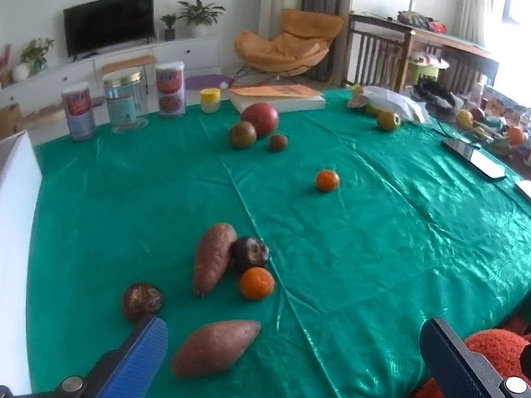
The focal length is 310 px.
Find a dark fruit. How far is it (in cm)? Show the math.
Location: (251, 253)
Endpoints: (230, 258), (267, 247)
Apparent size = sqrt((267 - 230)^2 + (258 - 247)^2) = 39 px
Real size: about 4.0 cm
Distance from the camera = focal length * real size / apparent size = 310 * 4.0 / 39 = 31.8 cm
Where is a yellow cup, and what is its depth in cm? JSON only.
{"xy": [209, 100], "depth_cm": 61.2}
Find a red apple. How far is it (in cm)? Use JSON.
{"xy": [259, 118], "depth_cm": 50.8}
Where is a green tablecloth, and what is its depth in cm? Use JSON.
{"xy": [396, 240], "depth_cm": 36.7}
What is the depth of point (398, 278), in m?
0.323
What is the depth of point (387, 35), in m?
1.944
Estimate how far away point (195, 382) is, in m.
0.223
